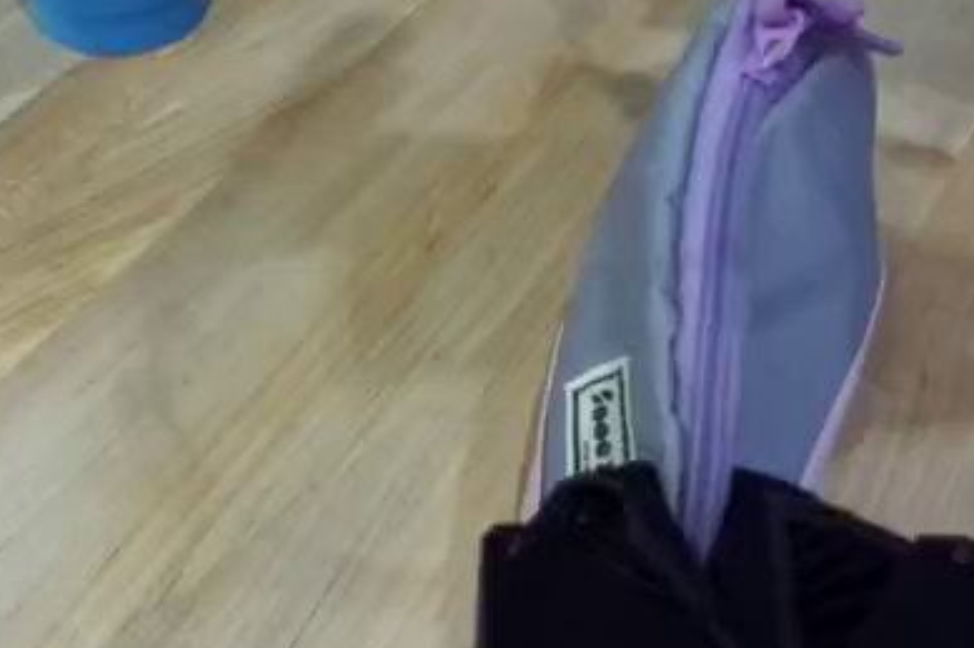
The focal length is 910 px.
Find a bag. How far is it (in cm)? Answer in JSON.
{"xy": [727, 286], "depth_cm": 19.1}
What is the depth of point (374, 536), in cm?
27.4
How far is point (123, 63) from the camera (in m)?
0.375
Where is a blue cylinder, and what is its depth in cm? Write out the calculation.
Position in the image: (116, 8)
Edge pixels: (28, 8), (206, 8)
Size in the image = 206 − 28 = 178 px
Actual size ≈ 7.0 cm
Depth = focal length × actual size ÷ size in the image = 910 × 7.0 ÷ 178 = 35.8 cm
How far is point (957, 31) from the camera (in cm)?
40.3
